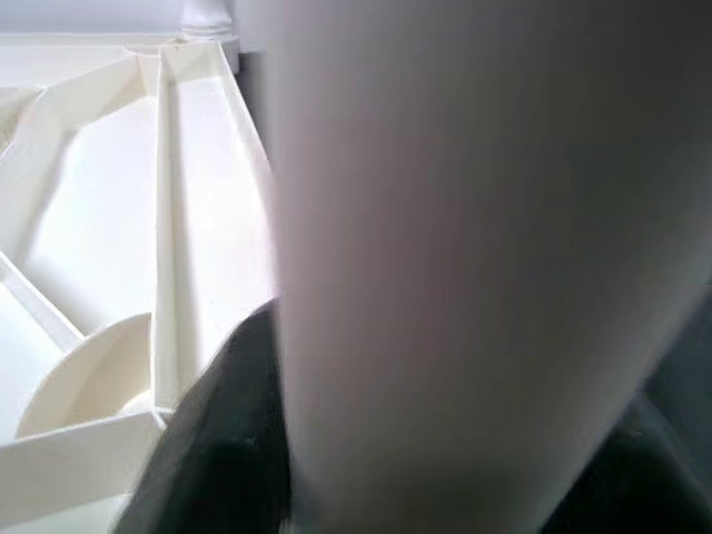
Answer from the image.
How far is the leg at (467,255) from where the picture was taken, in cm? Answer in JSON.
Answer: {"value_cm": 5}
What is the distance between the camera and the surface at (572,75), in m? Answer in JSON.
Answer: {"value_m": 0.04}
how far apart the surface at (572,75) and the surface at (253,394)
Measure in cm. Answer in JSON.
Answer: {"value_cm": 5}
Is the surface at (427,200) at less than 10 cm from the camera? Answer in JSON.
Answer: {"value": true}
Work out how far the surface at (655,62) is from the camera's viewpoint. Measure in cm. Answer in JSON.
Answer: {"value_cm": 4}
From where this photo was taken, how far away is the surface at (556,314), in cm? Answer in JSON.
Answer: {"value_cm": 6}
